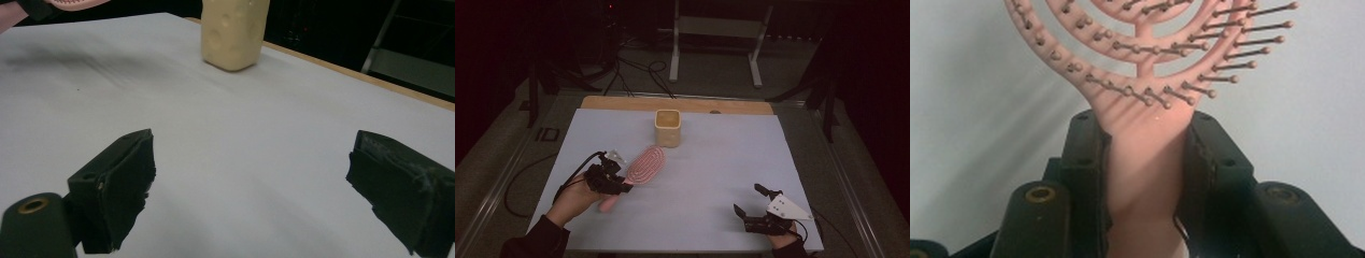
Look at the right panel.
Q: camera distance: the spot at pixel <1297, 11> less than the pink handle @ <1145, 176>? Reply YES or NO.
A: NO
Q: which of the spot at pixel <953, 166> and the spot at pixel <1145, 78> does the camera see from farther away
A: The spot at pixel <953, 166>
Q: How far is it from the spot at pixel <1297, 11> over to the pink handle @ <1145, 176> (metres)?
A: 0.183 meters
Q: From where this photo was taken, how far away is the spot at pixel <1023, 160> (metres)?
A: 0.173 meters
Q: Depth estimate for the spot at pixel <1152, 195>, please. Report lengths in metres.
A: 0.093 meters
